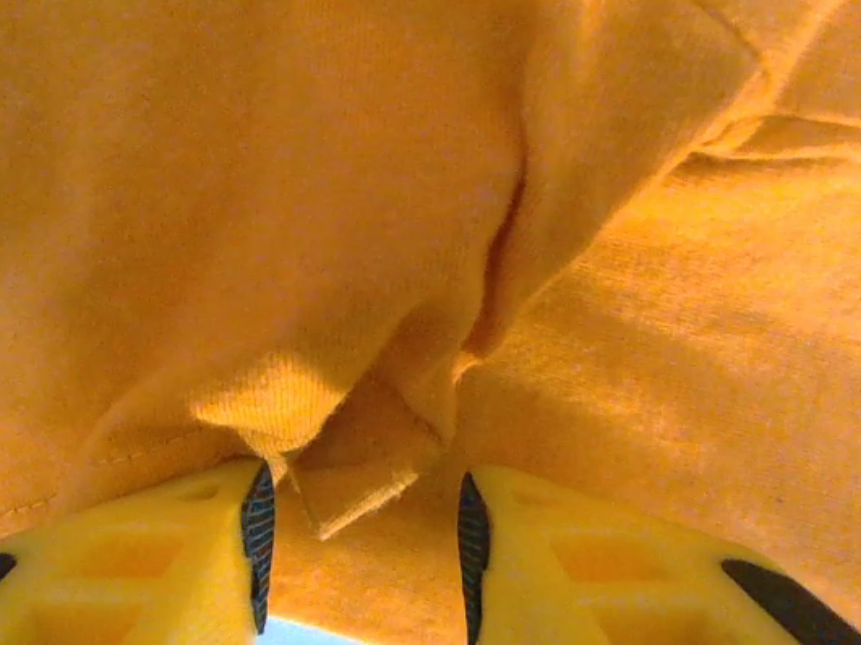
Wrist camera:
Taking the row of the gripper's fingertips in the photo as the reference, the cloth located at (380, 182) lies above it.
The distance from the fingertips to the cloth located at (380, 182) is 0.046m.
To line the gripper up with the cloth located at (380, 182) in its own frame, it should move 0.002m to the right and 0.046m up.
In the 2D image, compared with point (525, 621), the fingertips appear higher.
